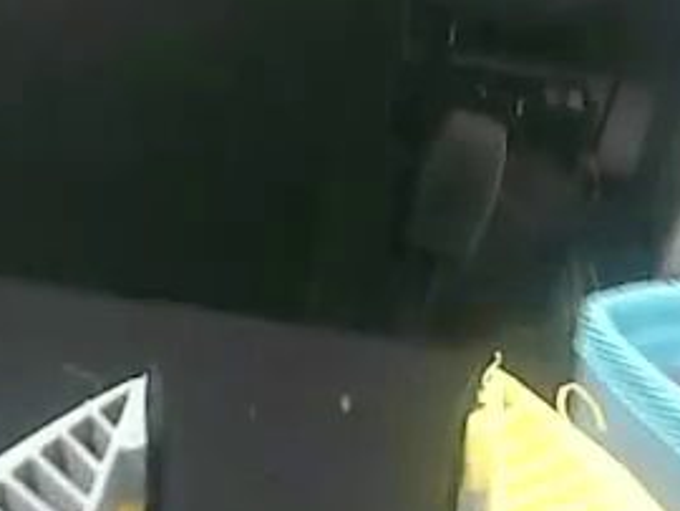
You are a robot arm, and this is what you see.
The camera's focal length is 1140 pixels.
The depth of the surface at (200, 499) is 470 mm.
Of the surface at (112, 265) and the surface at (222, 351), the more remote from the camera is the surface at (112, 265).
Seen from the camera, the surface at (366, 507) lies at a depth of 479 mm.
